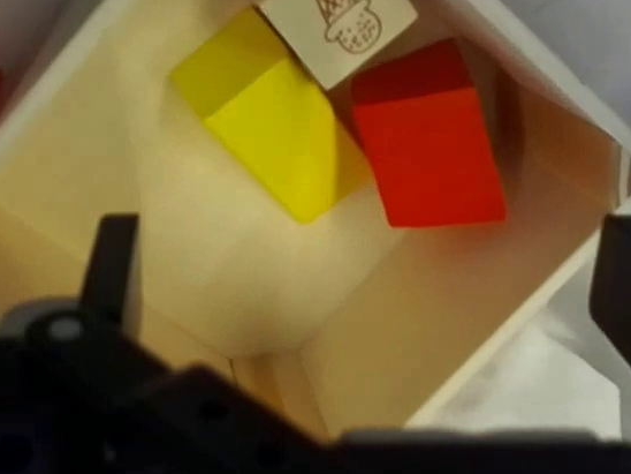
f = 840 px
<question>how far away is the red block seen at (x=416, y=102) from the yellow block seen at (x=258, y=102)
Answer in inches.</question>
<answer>1.6 inches</answer>
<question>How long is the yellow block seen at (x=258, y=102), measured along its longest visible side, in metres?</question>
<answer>0.056 metres</answer>
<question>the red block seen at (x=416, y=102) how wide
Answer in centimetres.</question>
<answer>3.0 centimetres</answer>
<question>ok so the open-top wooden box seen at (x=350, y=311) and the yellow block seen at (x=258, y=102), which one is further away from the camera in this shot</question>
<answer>The open-top wooden box</answer>
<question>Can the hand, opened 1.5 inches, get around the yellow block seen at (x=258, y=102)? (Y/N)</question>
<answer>Y</answer>
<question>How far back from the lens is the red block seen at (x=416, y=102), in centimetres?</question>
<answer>21.3 centimetres</answer>
